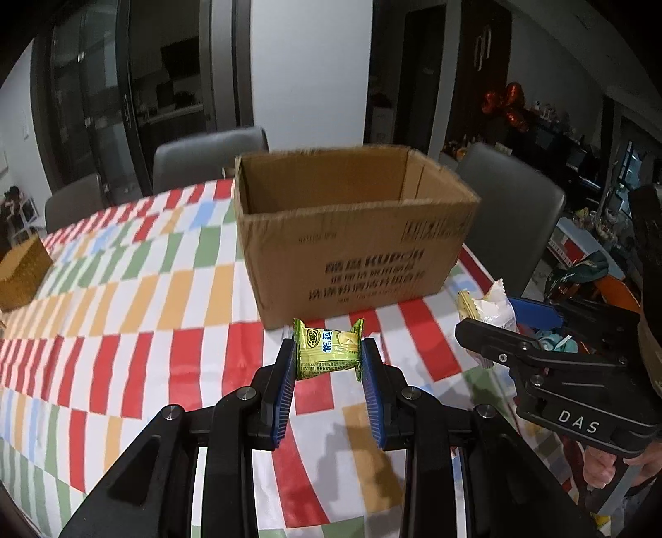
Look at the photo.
Please give distance of point x=405, y=94 from the chequered tablecloth at x=124, y=315.
A: 353.6 cm B: 495.4 cm C: 694.0 cm
A: 353.6 cm
Point x=301, y=123 is how far from the camera?
A: 37.8 cm B: 65.4 cm C: 113.4 cm
C: 113.4 cm
is the open cardboard box at x=356, y=248 nearer to camera compared to point x=386, y=321
A: Yes B: No
A: Yes
Can you tell how far the small green snack packet at x=329, y=350 is from the camera?
A: 24.0 cm B: 51.3 cm C: 11.2 cm D: 5.2 cm
C: 11.2 cm
Which one is more in the foreground, the chequered tablecloth at x=124, y=315 or point x=304, y=226?
A: the chequered tablecloth at x=124, y=315 B: point x=304, y=226
B: point x=304, y=226
Estimate the camera's range to point x=405, y=94.
A: 425.1 cm B: 250.1 cm
B: 250.1 cm
Does point x=211, y=367 appear deeper in the image than point x=173, y=278?
A: No B: Yes
A: No
Please report the distance between the lens and point x=410, y=295.
A: 30.4 cm B: 48.4 cm
A: 30.4 cm
